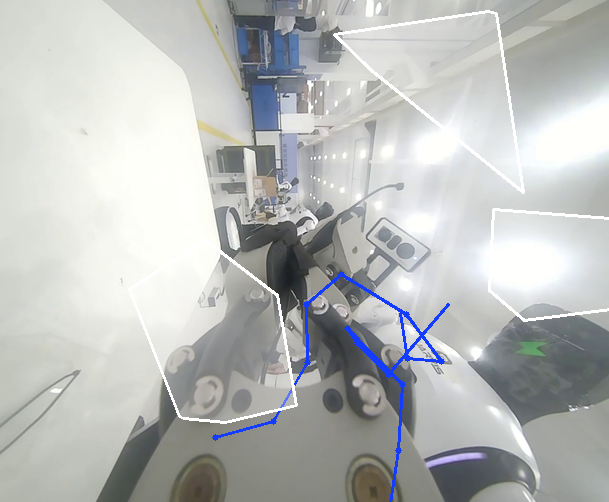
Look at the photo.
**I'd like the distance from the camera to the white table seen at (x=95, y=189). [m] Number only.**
0.29

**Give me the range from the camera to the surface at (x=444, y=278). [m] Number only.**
4.33

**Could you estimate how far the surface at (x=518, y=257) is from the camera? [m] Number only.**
3.24

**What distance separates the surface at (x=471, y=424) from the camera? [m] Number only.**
0.34

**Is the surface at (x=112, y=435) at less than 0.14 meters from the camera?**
No

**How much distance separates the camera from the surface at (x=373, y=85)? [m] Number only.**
5.56

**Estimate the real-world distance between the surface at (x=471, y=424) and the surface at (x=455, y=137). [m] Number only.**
5.30

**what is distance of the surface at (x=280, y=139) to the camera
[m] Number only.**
6.09

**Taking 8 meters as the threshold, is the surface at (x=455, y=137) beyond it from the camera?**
No

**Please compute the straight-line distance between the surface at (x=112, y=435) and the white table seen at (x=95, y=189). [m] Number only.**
0.34

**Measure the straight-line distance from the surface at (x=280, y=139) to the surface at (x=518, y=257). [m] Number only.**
5.78

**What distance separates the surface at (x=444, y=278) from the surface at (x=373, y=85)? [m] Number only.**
5.14

